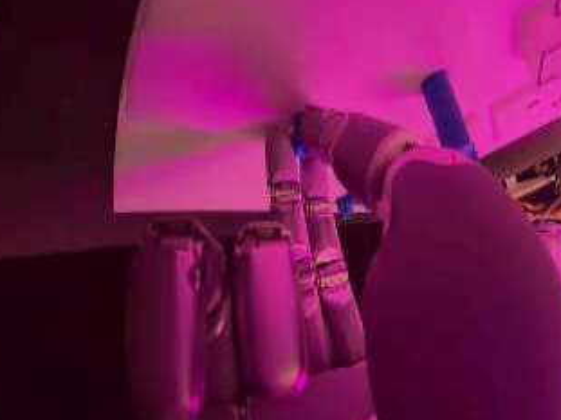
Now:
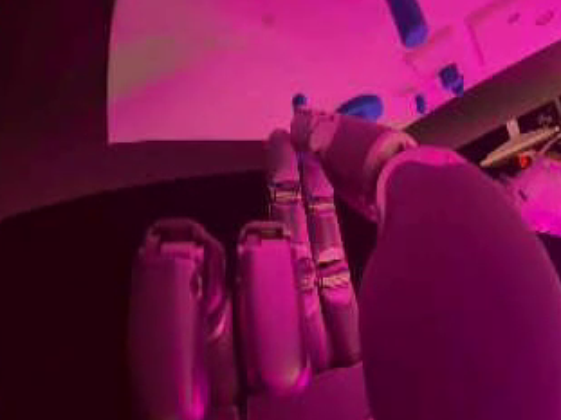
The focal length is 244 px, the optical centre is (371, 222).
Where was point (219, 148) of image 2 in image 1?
[230, 217]
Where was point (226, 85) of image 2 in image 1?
[246, 168]
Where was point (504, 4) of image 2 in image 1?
[526, 93]
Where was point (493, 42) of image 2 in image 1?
[510, 122]
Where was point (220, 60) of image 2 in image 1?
[243, 147]
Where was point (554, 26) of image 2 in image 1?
out of view
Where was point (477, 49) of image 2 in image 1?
[493, 128]
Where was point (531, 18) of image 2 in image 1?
[549, 102]
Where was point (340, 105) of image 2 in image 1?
hidden
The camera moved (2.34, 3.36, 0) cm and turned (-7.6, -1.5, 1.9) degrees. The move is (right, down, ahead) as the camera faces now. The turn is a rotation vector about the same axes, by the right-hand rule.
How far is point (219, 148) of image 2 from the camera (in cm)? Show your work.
In image 1: (230, 217)
Lens distortion: too large to triangulate
Depth by eye ≈ 22.7 cm
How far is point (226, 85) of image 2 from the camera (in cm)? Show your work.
In image 1: (246, 168)
Lens distortion: too large to triangulate
Depth by eye ≈ 14.9 cm
